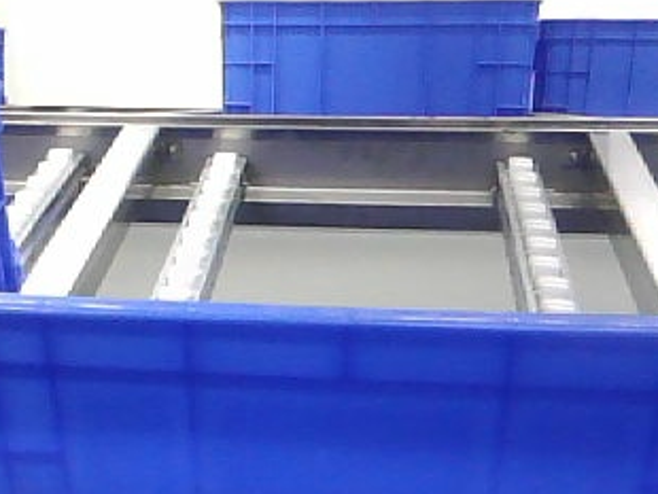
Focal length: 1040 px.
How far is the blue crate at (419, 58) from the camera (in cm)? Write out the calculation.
Physical span ≈ 39.1 cm
Edge pixels: (224, 60), (532, 57)
Span in the image = √((532 - 224)² + (60 - 57)²) = 308 px
Distance = focal length · physical span / span in the image = 1040 · 39.1 / 308 = 132.0 cm
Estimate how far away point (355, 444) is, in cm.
46.5
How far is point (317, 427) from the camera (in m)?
0.463
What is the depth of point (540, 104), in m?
1.589
